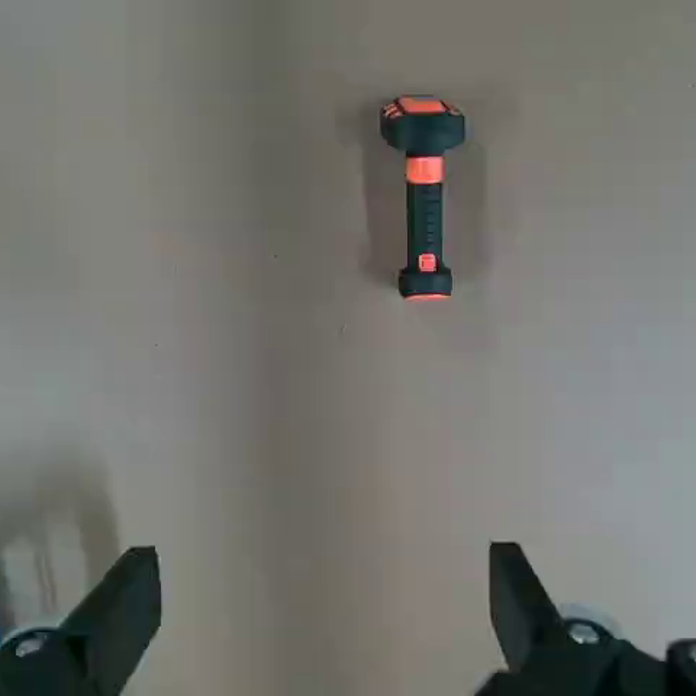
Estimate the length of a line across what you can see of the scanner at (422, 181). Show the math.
True size ≈ 17.8 cm
Edge pixels: (422, 96), (422, 299)
Size in pixels = 299 − 96 = 203 px
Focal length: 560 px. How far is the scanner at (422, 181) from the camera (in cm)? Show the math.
Distance from the camera = focal length × true size / size in pixels = 560 × 17.8 / 203 = 49.1 cm
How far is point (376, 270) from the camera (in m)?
0.57
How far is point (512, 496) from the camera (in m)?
0.60
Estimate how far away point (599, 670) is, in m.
0.09
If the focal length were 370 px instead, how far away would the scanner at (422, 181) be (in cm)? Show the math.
Distance from the camera = focal length × true size / size in pixels = 370 × 17.8 / 203 = 32.4 cm
